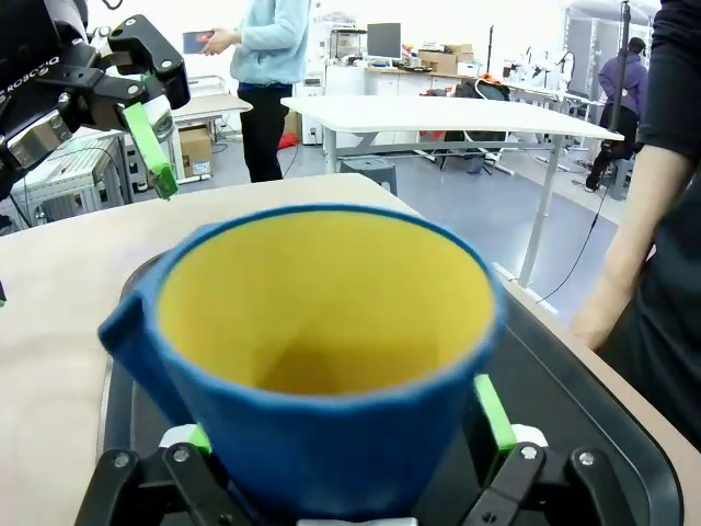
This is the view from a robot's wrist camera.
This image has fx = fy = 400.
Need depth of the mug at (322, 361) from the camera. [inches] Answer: 5.2 inches, roughly.
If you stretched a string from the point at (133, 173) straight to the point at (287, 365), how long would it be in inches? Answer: I'd say 124.4 inches.
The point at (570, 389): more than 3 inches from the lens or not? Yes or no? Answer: Yes.
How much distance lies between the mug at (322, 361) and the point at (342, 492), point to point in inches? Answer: Best guess: 2.4 inches.
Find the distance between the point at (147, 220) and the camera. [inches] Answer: Roughly 15.4 inches.
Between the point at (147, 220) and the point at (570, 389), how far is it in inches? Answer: Straight line: 16.6 inches.
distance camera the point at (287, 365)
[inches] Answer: Its depth is about 5.0 inches.
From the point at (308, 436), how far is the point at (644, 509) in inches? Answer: 7.6 inches
